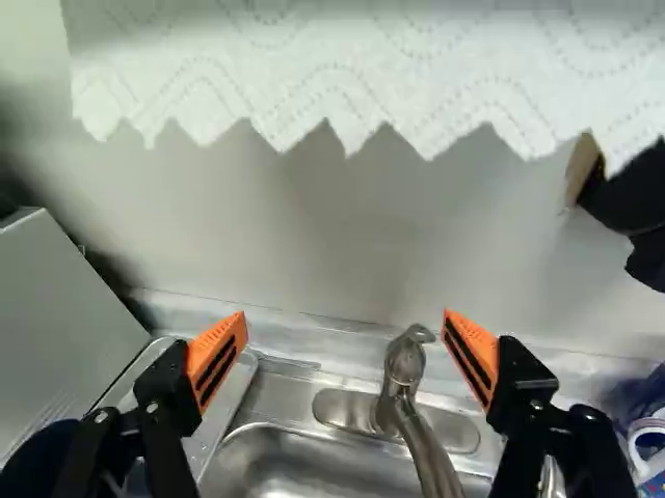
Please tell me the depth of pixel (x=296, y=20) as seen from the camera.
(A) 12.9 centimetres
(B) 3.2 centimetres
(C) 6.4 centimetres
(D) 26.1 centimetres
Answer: C
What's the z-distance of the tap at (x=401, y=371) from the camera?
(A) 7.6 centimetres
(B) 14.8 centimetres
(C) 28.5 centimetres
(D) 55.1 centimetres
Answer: C
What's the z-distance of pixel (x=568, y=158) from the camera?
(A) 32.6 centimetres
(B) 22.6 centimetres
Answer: B
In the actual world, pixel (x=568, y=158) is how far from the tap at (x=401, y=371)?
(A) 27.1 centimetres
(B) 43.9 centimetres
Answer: A
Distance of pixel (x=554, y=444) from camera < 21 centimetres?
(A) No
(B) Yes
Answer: B
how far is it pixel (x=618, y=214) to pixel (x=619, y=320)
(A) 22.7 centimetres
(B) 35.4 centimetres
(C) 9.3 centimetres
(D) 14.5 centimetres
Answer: A
